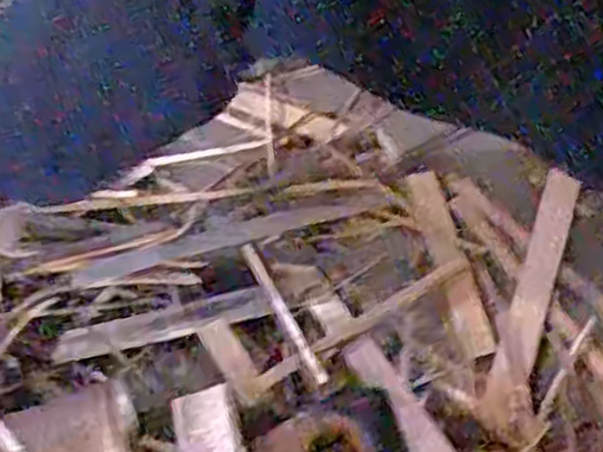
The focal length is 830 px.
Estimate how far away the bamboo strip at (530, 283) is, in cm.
59.0
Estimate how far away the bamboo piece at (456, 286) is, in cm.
60.4
